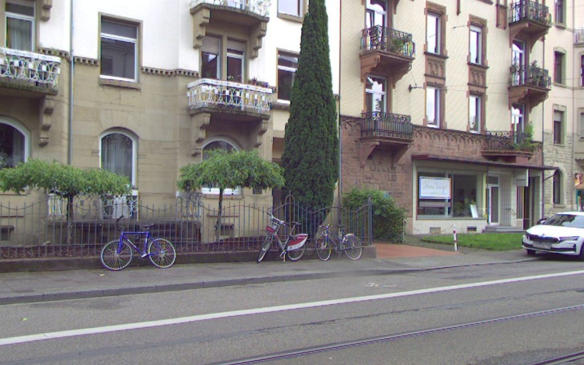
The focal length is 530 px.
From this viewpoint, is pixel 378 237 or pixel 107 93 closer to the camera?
pixel 107 93

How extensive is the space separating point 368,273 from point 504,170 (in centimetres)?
2287

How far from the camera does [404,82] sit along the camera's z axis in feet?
87.5

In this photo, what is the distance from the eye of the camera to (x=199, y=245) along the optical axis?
12.2 meters

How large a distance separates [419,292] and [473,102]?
23.6 m

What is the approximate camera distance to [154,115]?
18.2 m

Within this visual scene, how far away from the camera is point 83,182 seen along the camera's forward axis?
11803mm

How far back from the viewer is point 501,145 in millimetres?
30421

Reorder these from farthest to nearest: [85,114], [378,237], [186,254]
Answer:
1. [378,237]
2. [85,114]
3. [186,254]

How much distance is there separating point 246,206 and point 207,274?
1014cm

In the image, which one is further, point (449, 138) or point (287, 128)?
point (449, 138)

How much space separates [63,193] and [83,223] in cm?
122

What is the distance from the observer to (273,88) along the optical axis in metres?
21.5

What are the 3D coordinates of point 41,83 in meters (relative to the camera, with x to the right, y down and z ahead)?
(-7.12, -2.75, 14.40)

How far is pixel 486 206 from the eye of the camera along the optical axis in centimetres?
3199

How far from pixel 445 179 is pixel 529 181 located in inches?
177

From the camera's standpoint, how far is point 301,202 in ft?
49.8

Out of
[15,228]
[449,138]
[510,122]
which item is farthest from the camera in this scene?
[510,122]

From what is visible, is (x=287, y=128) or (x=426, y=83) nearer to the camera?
(x=287, y=128)

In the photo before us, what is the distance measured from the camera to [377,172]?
25.3m

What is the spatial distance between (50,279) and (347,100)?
58.1 feet

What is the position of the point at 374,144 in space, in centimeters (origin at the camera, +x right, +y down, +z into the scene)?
(361, -165, 2514)

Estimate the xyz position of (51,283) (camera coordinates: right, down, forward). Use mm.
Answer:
(-3788, 1544, 7943)
